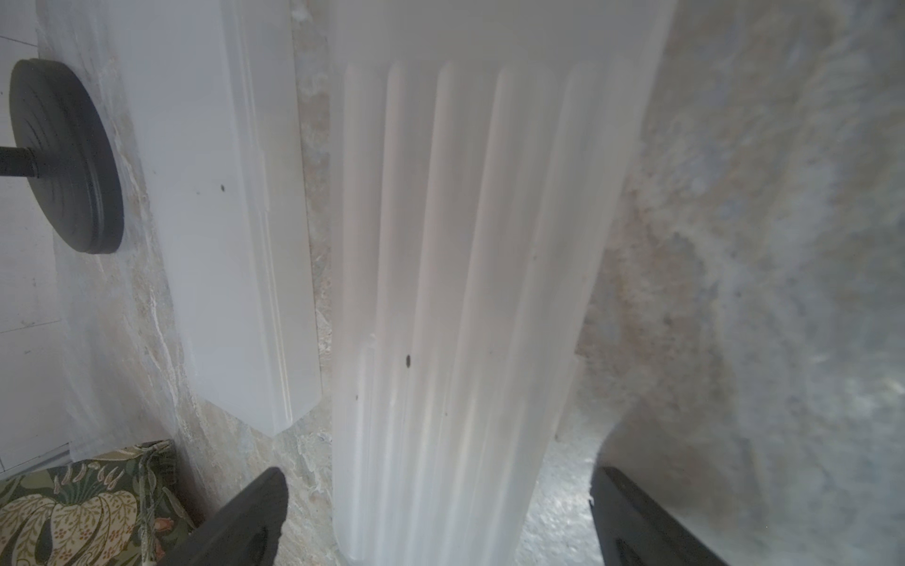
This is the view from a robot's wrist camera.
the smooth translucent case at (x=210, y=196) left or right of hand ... left
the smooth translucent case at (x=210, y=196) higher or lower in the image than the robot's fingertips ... higher
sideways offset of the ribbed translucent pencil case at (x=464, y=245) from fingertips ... 0.7 centimeters right
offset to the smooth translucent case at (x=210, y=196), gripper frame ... 9.7 centimeters left, 6.3 centimeters up, 7.2 centimeters forward
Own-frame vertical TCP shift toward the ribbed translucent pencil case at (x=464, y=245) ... up
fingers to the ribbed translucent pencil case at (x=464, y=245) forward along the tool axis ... 3.2 centimeters
